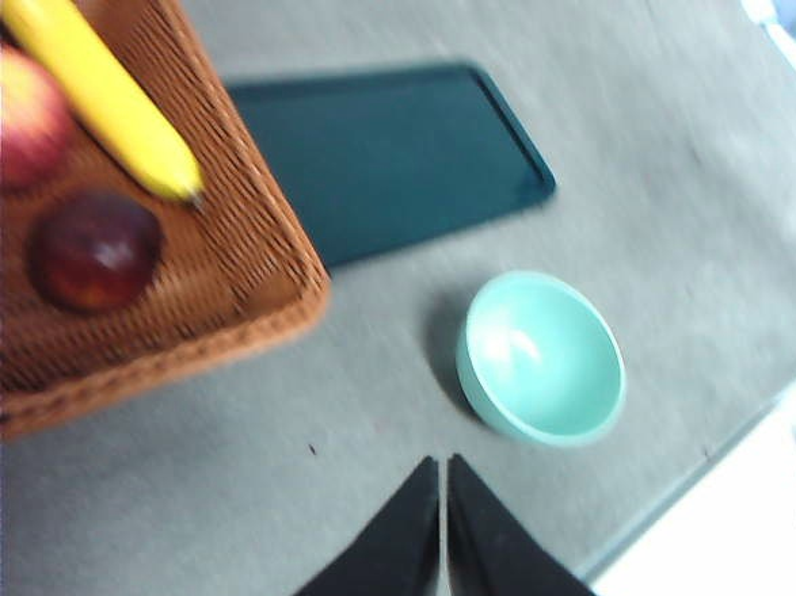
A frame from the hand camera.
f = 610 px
Is the banana seen at (49,27) sitting left or right of the wicker basket seen at (239,285) in the photo?
Answer: Left.
With a reach of 0.2 m from the fingertips, would the gripper be able to touch the red-orange apple seen at (37,121) without moving the arm? Write 1 for yes and 0 for no.
Answer: 0
To reach the wicker basket seen at (239,285), which vertical direction in the picture must the red-orange apple seen at (37,121) travel?
Answer: Down.
Tell me if the banana seen at (49,27) is up or down from the red-orange apple seen at (37,121) in this photo.
Answer: Up.
